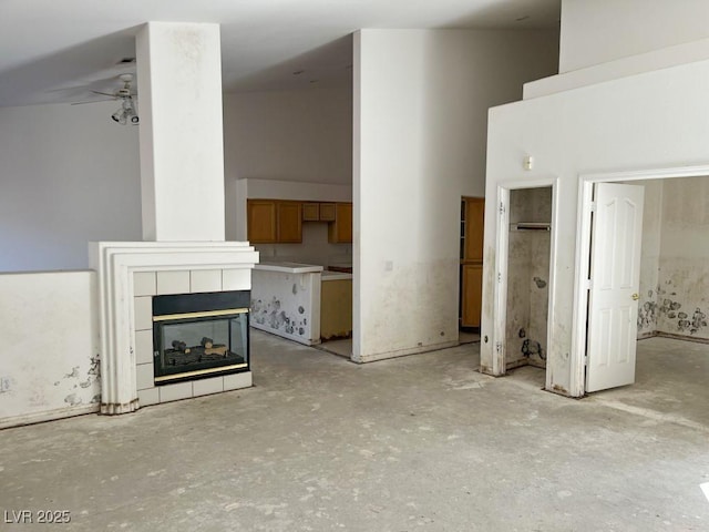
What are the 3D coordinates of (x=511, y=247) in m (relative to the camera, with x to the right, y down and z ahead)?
(1.66, -0.19, 5.36)

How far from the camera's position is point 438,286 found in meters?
6.22

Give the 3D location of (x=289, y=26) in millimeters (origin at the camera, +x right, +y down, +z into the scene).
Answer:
(-622, -2302, 4844)

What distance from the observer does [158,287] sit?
4.25 m

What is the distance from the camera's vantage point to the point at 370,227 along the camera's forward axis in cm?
564

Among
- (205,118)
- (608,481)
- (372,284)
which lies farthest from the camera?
(372,284)

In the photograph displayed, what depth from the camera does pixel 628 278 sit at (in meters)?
4.67

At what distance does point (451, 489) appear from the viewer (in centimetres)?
289

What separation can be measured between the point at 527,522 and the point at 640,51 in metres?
3.85

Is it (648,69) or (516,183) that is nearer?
(648,69)

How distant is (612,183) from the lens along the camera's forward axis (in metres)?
4.39

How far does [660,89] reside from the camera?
3752 millimetres

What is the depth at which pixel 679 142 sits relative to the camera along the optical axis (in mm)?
3648

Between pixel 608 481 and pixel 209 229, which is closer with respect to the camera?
pixel 608 481

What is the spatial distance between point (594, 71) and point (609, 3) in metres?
0.67

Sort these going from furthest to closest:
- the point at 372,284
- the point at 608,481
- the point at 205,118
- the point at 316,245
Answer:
the point at 316,245 → the point at 372,284 → the point at 205,118 → the point at 608,481

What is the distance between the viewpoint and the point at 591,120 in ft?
13.9

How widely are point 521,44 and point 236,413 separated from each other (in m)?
5.80

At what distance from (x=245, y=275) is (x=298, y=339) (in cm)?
222

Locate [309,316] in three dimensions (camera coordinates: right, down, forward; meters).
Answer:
(-0.58, 0.65, 6.53)

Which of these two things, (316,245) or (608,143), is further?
(316,245)

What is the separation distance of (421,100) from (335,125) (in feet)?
12.0

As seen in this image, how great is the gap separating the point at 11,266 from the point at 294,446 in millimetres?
6400
